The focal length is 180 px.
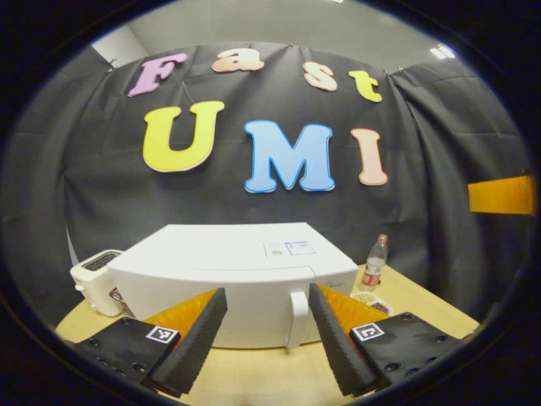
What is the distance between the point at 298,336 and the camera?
0.680ft

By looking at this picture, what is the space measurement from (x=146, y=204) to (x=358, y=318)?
707 mm

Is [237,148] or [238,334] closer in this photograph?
[238,334]

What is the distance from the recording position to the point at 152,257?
0.25 metres

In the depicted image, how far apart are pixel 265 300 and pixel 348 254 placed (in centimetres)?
61.2

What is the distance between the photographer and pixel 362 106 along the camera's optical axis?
699 millimetres

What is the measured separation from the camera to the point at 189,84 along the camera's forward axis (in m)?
0.56

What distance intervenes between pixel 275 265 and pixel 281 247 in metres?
0.08

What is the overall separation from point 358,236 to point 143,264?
0.77 meters

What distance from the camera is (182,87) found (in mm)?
557

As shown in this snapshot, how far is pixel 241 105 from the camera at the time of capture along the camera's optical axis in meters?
0.61

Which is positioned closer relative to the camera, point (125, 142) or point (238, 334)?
point (238, 334)

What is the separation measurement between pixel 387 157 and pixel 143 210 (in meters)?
1.11

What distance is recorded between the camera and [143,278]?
199 mm

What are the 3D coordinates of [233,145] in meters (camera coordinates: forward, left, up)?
(0.615, 0.132, 0.237)

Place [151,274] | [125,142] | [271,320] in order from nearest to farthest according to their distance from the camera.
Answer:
[151,274] → [271,320] → [125,142]

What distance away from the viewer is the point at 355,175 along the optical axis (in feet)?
2.31

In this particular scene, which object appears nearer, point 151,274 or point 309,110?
point 151,274

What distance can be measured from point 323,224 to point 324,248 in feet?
1.31

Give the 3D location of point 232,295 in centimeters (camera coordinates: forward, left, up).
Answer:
(21.4, 5.1, -14.5)

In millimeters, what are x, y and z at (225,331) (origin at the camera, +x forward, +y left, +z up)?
(228, 74, -250)

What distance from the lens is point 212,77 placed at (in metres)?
0.57

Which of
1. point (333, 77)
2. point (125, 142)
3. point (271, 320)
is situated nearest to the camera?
point (271, 320)
